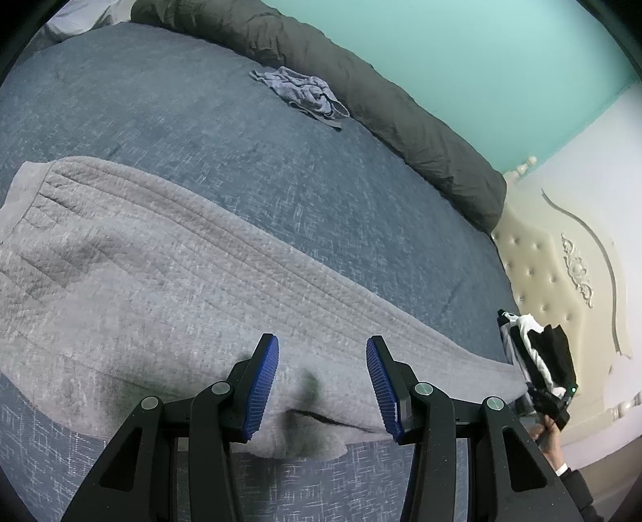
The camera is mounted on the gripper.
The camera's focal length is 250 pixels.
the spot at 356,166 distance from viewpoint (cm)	53.7
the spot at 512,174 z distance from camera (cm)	110.3
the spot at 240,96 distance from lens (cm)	41.2
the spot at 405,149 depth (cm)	81.5
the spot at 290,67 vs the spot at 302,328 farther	spot at 290,67
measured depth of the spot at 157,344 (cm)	12.1
